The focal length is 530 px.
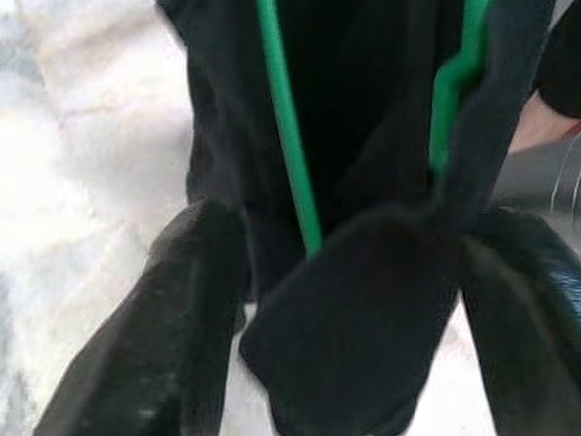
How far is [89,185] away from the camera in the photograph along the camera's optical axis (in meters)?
0.767

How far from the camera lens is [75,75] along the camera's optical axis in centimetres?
82.1

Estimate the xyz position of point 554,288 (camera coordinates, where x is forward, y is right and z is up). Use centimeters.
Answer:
(6.5, 3.3, -0.9)

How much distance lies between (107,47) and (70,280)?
38.2 cm

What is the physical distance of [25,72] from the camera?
0.804 metres

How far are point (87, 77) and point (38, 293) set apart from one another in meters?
0.341

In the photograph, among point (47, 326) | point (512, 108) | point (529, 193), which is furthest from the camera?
point (47, 326)

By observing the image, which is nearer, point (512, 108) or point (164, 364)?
point (164, 364)

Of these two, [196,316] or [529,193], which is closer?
[196,316]

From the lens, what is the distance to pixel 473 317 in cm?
8.5

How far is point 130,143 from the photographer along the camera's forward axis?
806 mm

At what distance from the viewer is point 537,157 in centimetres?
31.9

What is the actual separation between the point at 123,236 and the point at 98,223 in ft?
0.128

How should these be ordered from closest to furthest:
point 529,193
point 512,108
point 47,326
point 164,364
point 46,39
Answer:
point 164,364
point 512,108
point 529,193
point 47,326
point 46,39

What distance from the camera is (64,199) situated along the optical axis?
0.751 metres

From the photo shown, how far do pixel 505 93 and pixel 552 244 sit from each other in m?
0.025

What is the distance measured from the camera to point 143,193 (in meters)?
0.786

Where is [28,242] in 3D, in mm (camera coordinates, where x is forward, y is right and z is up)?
(715, -352, -34)

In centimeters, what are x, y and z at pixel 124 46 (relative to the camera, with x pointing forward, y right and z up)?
(85.7, -26.8, 27.7)

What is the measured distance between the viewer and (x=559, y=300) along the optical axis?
6.3 cm

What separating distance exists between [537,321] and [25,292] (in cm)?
73.7

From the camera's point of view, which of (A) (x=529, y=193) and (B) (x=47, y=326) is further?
(B) (x=47, y=326)

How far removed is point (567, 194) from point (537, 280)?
0.852 ft
